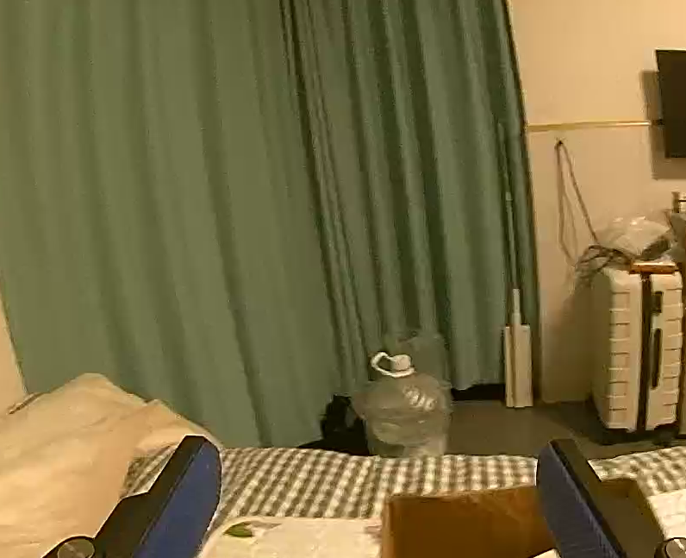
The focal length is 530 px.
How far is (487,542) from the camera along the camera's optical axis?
40.6cm

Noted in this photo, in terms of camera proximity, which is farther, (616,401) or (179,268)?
(616,401)

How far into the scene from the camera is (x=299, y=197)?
2.190 m

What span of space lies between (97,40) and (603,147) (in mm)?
1803

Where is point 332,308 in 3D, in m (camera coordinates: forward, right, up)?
(2.376, -0.049, -0.131)

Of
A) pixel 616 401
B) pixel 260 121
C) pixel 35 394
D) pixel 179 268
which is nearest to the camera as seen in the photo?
pixel 35 394

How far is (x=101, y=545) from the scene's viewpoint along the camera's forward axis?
0.248 ft

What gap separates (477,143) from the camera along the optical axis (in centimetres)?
210.2

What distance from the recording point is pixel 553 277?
6.738 feet

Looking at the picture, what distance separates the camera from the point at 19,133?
94.7 centimetres

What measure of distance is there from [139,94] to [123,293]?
53.5cm

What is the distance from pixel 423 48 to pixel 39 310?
1.772 metres

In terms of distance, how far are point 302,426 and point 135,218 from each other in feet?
3.608

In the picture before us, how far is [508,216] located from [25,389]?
6.138 feet

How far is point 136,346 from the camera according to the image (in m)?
1.280

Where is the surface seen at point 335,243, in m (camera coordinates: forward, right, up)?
(2.326, -0.033, 0.154)

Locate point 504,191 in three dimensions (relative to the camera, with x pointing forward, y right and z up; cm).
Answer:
(212.8, 66.9, 36.8)

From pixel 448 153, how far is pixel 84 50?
1.488m

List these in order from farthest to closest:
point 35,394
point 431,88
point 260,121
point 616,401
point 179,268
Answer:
point 431,88, point 260,121, point 616,401, point 179,268, point 35,394

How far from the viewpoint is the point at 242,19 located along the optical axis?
180.3 cm

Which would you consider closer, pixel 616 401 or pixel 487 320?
pixel 616 401

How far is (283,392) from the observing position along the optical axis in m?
1.914

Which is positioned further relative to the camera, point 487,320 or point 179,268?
point 487,320
